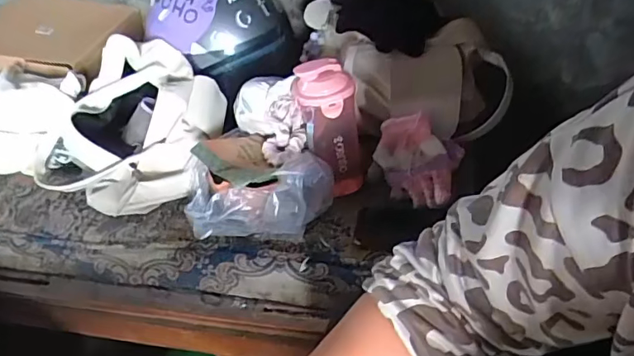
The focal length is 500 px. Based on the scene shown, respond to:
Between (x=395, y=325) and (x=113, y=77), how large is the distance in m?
0.603

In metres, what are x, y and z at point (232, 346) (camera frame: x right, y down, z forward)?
(-0.116, 0.232, 0.688)

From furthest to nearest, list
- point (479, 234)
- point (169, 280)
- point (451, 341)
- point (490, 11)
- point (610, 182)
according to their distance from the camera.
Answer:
point (490, 11) → point (169, 280) → point (451, 341) → point (479, 234) → point (610, 182)

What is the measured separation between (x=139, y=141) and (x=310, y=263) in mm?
331

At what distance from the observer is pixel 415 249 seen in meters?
0.397

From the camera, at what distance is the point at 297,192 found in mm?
610

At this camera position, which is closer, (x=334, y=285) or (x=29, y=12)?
(x=334, y=285)

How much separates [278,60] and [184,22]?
160 millimetres

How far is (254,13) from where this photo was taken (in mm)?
791

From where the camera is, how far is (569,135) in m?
0.264

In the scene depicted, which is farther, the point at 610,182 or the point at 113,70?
the point at 113,70

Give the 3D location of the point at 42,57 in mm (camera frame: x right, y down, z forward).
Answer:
(-527, -232, 966)

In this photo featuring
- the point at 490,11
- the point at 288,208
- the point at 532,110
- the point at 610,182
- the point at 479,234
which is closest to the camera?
the point at 610,182

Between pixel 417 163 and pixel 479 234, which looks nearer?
pixel 479 234

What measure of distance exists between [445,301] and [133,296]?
473mm

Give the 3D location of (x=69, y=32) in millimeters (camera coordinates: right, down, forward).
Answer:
(-467, -274, 948)

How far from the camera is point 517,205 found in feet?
0.969

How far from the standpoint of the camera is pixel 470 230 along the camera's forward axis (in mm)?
333

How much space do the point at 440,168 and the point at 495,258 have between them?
1.317ft

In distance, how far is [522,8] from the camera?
34.27 inches

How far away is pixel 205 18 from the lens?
0.772m

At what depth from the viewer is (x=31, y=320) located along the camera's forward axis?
2.439 ft

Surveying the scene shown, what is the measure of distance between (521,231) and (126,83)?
0.656m
